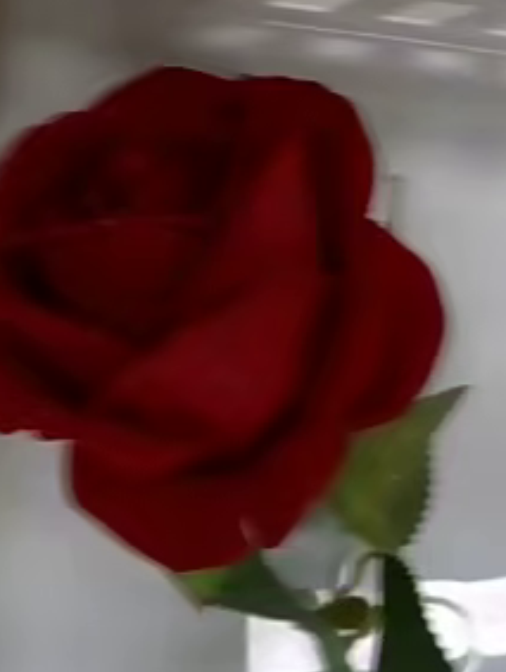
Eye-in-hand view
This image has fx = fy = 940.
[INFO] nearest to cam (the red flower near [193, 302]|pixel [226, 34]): The red flower near [193, 302].
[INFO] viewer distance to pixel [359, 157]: 16.0 cm.
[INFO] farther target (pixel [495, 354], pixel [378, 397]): Pixel [495, 354].
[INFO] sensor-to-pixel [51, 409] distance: 15.0 cm.
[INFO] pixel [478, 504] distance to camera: 25.2 cm.
